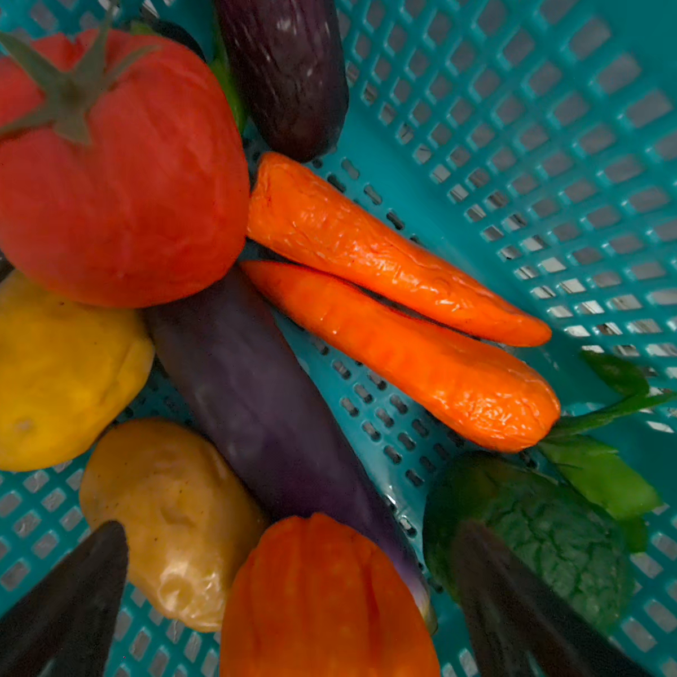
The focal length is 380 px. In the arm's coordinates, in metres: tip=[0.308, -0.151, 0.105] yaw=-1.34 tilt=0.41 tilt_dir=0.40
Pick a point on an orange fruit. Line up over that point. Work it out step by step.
Orange fruit: pixel (322, 598)
Where the gripper would land: (294, 460)
Error right in the image ≈ 0.010 m
Error up in the image ≈ -0.023 m
Image right, in the arm's axes = (cos(yaw), sin(yaw)) = (cos(-1.34), sin(-1.34)) = (0.229, -0.973)
Image up, in the arm's axes = (-sin(yaw), cos(yaw)) = (0.973, 0.229)
Move = error right × image right + error up × image up = 0.010 × (0.229, -0.973) + (-0.023) × (0.973, 0.229) = (-0.020, -0.015) m
New position = tip + move = (0.308, -0.151) + (-0.020, -0.015) = (0.288, -0.166) m
Distance to move = √((-0.020)² + (-0.015)²) = 0.025 m
Lined up already (within 0.02 m)? 0.025 ≥ 0.02, so no
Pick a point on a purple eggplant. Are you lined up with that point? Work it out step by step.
Purple eggplant: pixel (257, 398)
Where the gripper would land: (294, 460)
Error right in the image ≈ -0.013 m
Error up in the image ≈ 0.023 m
Image right, in the arm's axes = (cos(yaw), sin(yaw)) = (cos(-1.34), sin(-1.34)) = (0.229, -0.973)
Image up, in the arm's axes = (-sin(yaw), cos(yaw)) = (0.973, 0.229)
Move = error right × image right + error up × image up = -0.013 × (0.229, -0.973) + 0.023 × (0.973, 0.229) = (0.019, 0.018) m
New position = tip + move = (0.308, -0.151) + (0.019, 0.018) = (0.327, -0.133) m
Distance to move = √(0.019² + 0.018²) = 0.026 m
Lined up (within 0.02 m)? 0.026 ≥ 0.02, so no
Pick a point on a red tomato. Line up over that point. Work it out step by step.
Red tomato: pixel (99, 175)
Where the gripper would land: (294, 460)
Error right in the image ≈ -0.042 m
Error up in the image ≈ 0.083 m
Image right, in the arm's axes = (cos(yaw), sin(yaw)) = (cos(-1.34), sin(-1.34)) = (0.229, -0.973)
Image up, in the arm's axes = (-sin(yaw), cos(yaw)) = (0.973, 0.229)
Move = error right × image right + error up × image up = -0.042 × (0.229, -0.973) + 0.083 × (0.973, 0.229) = (0.071, 0.060) m
New position = tip + move = (0.308, -0.151) + (0.071, 0.060) = (0.379, -0.091) m
Distance to move = √(0.071² + 0.060²) = 0.093 m
Lined up already (within 0.02 m)? 0.093 ≥ 0.02, so no
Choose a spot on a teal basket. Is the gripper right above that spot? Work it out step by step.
Teal basket: pixel (621, 175)
Where the gripper would land: (294, 460)
Error right in the image ≈ 0.093 m
Error up in the image ≈ 0.088 m
Image right, in the arm's axes = (cos(yaw), sin(yaw)) = (cos(-1.34), sin(-1.34)) = (0.229, -0.973)
Image up, in the arm's axes = (-sin(yaw), cos(yaw)) = (0.973, 0.229)
Move = error right × image right + error up × image up = 0.093 × (0.229, -0.973) + 0.088 × (0.973, 0.229) = (0.107, -0.070) m
New position = tip + move = (0.308, -0.151) + (0.107, -0.070) = (0.415, -0.221) m
Distance to move = √(0.107² + (-0.070)²) = 0.128 m
Lined up (within 0.02 m)? 0.128 ≥ 0.02, so no
